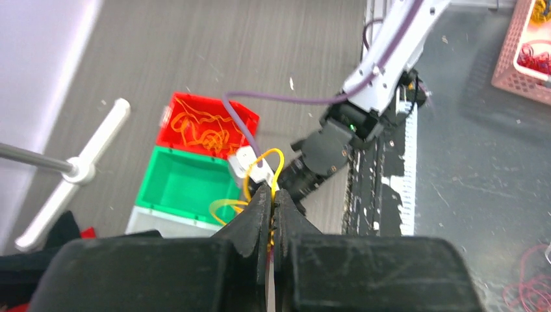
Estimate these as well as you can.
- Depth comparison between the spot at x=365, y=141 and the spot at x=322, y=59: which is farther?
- The spot at x=322, y=59.
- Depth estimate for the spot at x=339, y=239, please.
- Approx. 3.5 centimeters.
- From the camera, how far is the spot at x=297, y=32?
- Approx. 69.7 centimeters.
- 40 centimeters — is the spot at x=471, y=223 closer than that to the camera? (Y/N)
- N.
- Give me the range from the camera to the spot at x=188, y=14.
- Approx. 73.2 centimeters.
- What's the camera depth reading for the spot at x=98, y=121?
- Approx. 66.7 centimeters.
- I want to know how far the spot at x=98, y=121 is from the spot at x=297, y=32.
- Approx. 53.1 centimeters.
